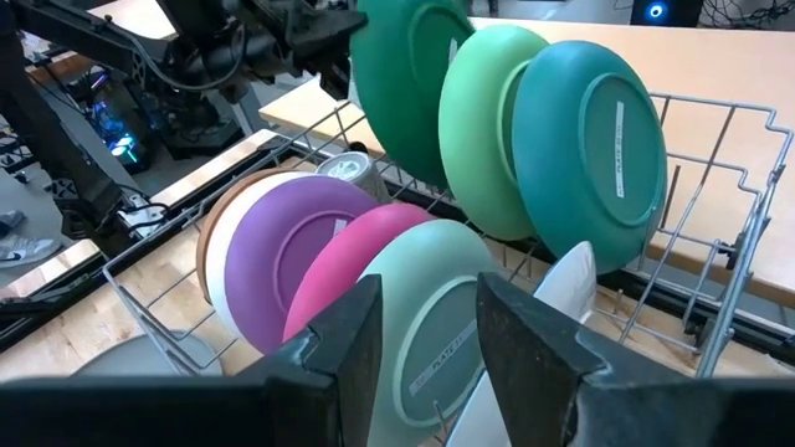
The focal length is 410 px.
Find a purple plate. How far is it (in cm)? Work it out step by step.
Location: (311, 206)
Edges: (234, 320), (333, 178)
Size in the image = sqrt((333 - 234)^2 + (320 - 178)^2) = 173 px
Real size ≈ 16.1 cm
Distance = focal length * real size / size in the image = 410 * 16.1 / 173 = 38.2 cm
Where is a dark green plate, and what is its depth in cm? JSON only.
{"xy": [413, 36], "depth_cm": 42.2}
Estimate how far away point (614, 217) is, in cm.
37.0
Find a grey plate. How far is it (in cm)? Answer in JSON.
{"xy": [133, 358], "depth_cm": 55.6}
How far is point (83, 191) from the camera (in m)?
0.616
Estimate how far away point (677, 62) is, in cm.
82.1
